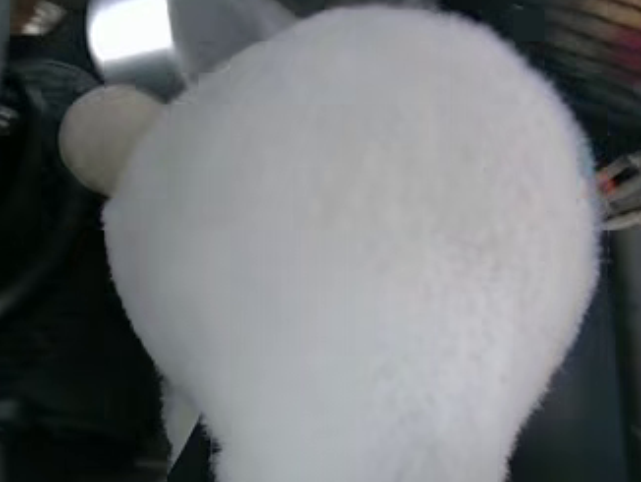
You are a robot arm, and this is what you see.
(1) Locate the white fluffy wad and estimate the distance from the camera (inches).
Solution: (358, 307), 2.4 in
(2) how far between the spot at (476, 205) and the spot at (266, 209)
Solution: Close to 0.7 in.
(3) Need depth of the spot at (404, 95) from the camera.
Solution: Roughly 2.8 in from the viewpoint.
